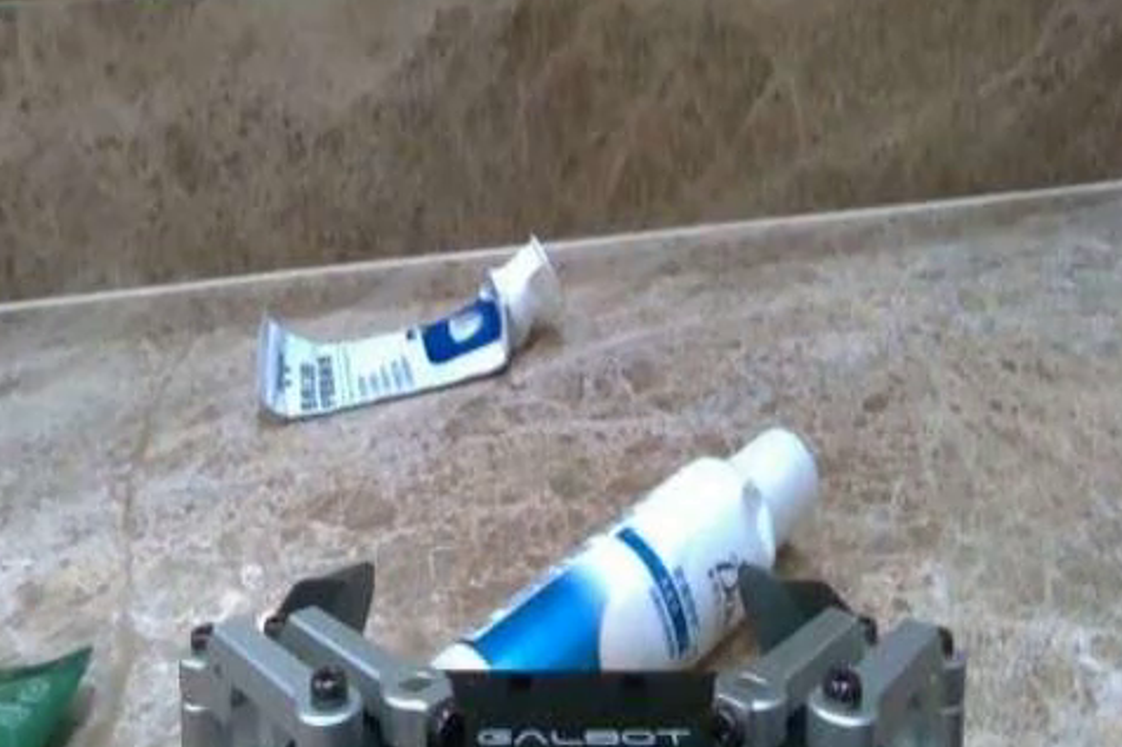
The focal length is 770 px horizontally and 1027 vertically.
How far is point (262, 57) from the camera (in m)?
0.412
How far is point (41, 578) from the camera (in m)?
0.269
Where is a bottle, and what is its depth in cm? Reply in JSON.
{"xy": [637, 576], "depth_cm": 20.8}
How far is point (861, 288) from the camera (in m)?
0.414
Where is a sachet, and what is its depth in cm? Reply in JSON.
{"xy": [399, 357], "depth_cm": 37.2}
